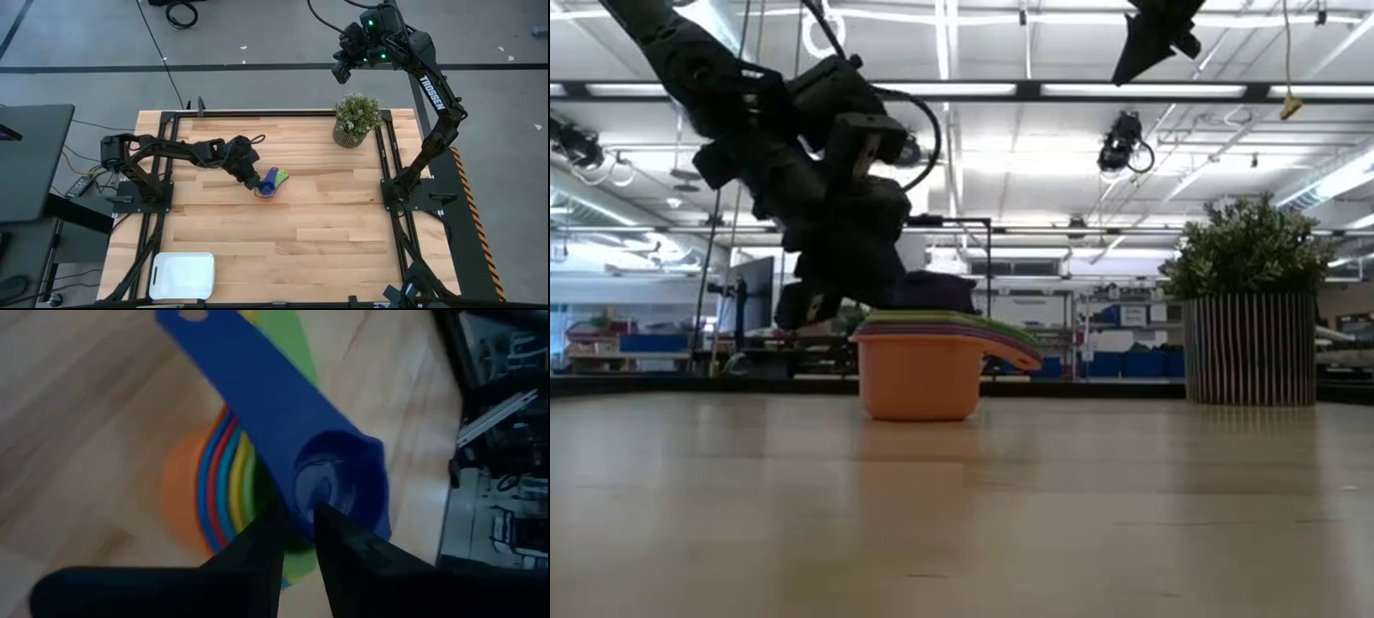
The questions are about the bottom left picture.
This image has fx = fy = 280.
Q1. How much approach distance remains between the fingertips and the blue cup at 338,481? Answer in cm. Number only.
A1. 1.3

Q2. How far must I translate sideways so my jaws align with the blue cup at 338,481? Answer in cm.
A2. right: 1.7

